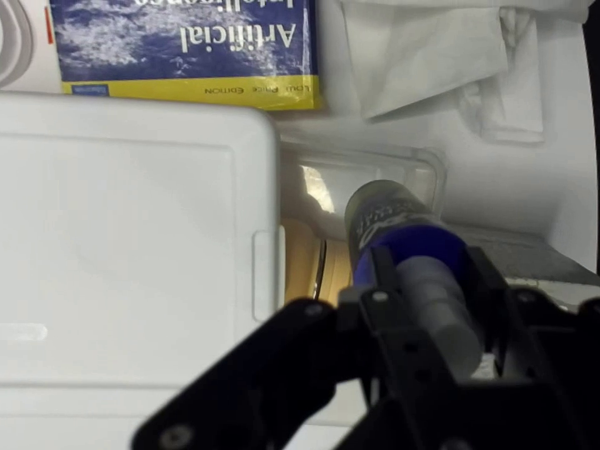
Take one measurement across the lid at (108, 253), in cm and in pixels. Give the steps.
True size ≈ 18.6 cm
Edge pixels: (108, 99), (108, 387)
Size in the image = 387 - 99 = 288 px
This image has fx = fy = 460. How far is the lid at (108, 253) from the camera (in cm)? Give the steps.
Depth = focal length * true size / size in the image = 460 * 18.6 / 288 = 29.7 cm
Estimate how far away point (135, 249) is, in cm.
28.3
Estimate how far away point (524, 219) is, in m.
0.411
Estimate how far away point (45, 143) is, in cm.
26.2
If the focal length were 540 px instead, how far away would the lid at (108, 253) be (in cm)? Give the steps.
Depth = focal length * true size / size in the image = 540 * 18.6 / 288 = 34.9 cm
